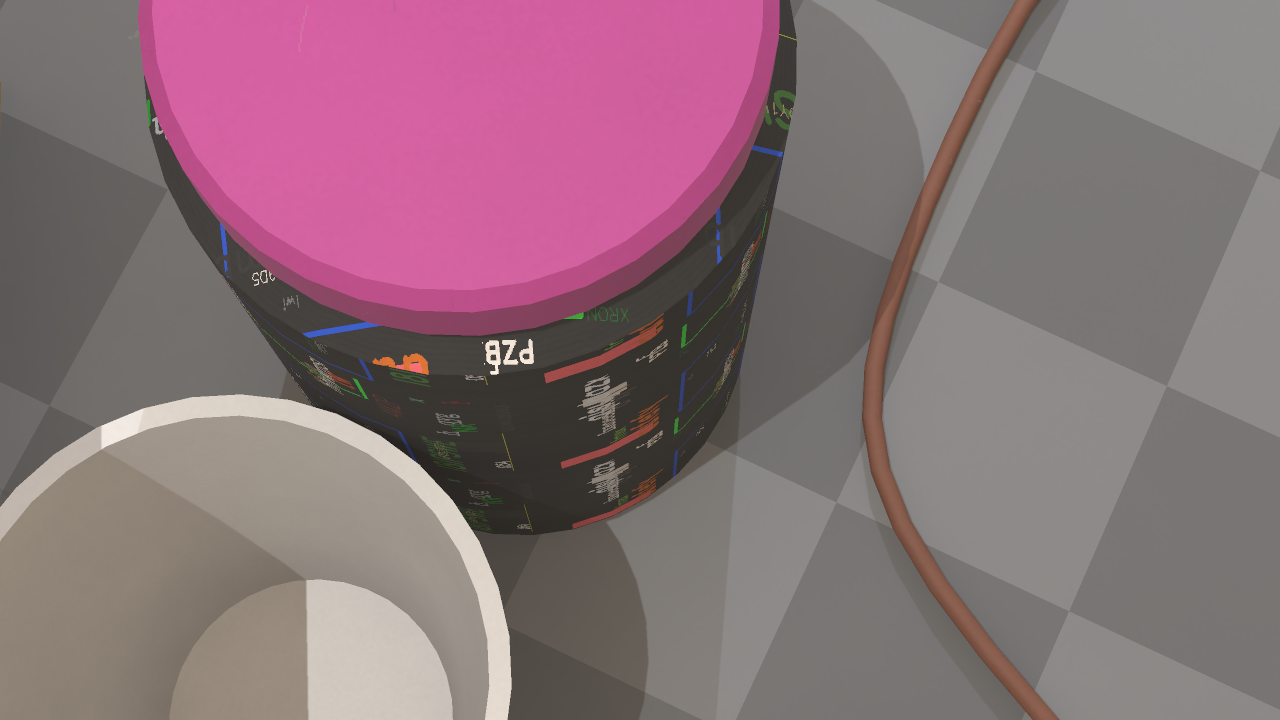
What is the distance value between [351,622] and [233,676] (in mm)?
22

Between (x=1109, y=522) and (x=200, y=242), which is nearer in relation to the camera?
(x=200, y=242)

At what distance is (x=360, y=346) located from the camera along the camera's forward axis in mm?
263

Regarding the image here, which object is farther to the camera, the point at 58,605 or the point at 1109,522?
the point at 1109,522

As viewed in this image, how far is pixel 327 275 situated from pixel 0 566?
0.089 meters

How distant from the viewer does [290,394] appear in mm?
399

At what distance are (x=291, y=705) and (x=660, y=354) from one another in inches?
5.10

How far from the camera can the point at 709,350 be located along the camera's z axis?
313mm

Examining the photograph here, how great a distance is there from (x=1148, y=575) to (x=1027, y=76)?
9.4cm

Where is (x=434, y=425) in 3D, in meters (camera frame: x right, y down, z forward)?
(-0.027, 0.009, 0.296)

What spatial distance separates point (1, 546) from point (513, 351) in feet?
0.288

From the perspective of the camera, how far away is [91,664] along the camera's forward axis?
0.347 meters

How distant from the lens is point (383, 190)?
0.248 meters

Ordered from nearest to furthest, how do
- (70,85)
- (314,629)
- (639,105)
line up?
(639,105)
(314,629)
(70,85)

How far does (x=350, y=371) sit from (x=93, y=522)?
0.069 meters

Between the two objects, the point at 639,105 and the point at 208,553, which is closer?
the point at 639,105

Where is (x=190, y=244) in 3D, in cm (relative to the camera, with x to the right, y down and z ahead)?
(-8.2, -2.1, 40.5)

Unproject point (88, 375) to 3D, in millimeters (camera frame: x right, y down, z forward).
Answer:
(-99, 3, 400)

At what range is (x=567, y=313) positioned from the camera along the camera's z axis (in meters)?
0.256

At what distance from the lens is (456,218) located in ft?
0.811

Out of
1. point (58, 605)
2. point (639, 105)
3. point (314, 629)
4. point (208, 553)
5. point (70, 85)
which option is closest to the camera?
point (639, 105)

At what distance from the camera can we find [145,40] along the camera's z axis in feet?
0.831

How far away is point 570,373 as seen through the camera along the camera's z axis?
10.69 inches
